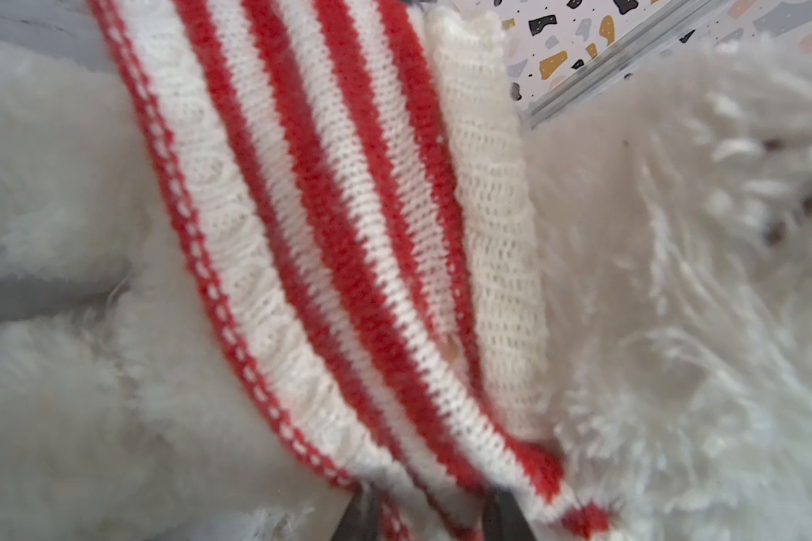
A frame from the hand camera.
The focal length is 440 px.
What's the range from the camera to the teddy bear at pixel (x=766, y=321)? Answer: 6.8 centimetres
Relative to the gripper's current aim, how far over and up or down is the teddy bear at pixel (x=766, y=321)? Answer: right by 5.2 centimetres, then up by 4.9 centimetres
